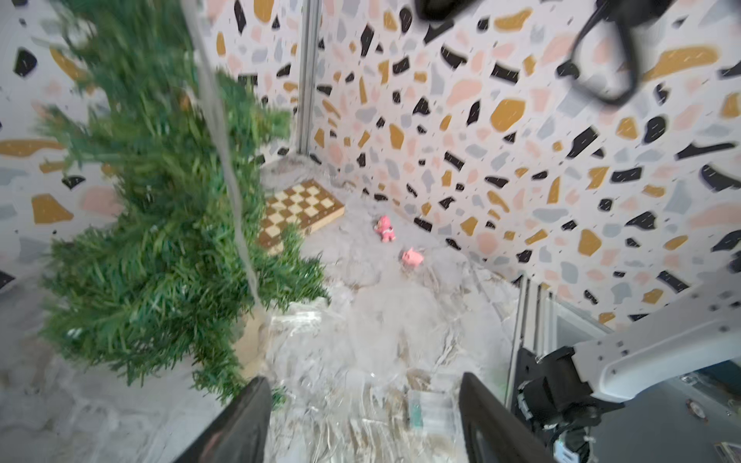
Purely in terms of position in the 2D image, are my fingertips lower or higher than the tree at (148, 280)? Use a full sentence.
The fingertips are lower in the 2D image.
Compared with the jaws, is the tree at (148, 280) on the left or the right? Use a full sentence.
With respect to the fingers, the tree at (148, 280) is located on the left.
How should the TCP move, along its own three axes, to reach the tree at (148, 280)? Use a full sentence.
Using the gripper's own axes, the move from the fingertips to the tree at (148, 280) is 0.168 meters to the left, 0.028 meters down and 0.104 meters forward.
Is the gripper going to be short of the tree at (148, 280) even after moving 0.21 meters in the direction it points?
No.
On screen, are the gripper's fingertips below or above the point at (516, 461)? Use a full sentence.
In the shot, the gripper's fingertips are above the point at (516, 461).
